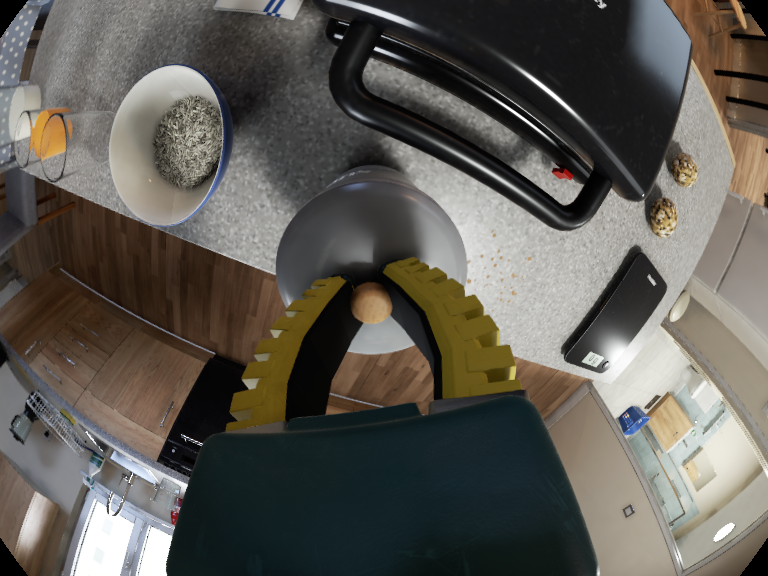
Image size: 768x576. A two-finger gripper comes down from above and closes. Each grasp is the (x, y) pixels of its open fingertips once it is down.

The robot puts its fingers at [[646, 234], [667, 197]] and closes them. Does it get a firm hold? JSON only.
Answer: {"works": true}

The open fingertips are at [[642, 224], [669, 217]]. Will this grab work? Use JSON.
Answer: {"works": true}

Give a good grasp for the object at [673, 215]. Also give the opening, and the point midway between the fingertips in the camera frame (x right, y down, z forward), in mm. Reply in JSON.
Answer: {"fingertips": [[653, 239], [659, 191]], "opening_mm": 75, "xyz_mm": [398, -104, 250]}

